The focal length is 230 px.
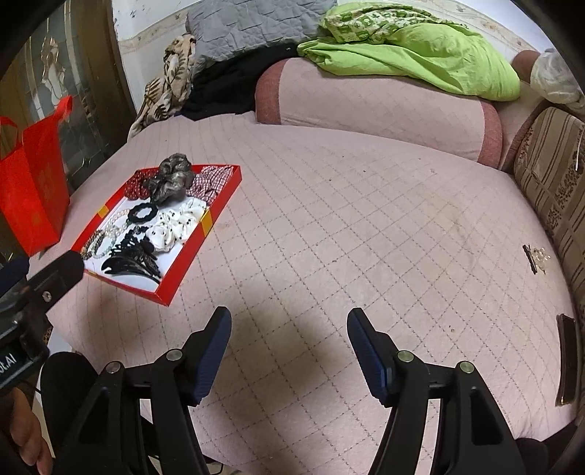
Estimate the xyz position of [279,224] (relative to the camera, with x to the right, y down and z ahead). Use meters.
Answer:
(-0.013, -0.038, 0.311)

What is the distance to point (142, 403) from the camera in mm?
161

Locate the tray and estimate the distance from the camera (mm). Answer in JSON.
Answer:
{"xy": [205, 227], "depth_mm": 290}

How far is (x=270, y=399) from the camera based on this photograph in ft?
0.556

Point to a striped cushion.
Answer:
(548, 175)

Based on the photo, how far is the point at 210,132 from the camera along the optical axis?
55.8cm

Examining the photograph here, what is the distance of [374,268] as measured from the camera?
256 millimetres

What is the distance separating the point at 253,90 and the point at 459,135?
0.656 meters

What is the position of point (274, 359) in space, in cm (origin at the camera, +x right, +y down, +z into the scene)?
(-1.3, 10.1, 19.3)

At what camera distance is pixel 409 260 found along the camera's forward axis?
0.850 ft

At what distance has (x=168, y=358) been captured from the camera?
0.070 m

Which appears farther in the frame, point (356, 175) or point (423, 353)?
point (356, 175)

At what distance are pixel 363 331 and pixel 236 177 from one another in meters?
0.334

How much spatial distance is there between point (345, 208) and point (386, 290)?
14.5cm

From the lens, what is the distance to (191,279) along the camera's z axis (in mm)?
255

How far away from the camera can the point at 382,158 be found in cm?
42.1

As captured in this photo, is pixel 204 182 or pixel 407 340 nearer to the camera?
pixel 407 340

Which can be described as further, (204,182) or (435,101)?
(435,101)

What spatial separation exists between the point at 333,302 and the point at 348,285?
0.096ft

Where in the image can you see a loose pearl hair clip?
(536, 258)
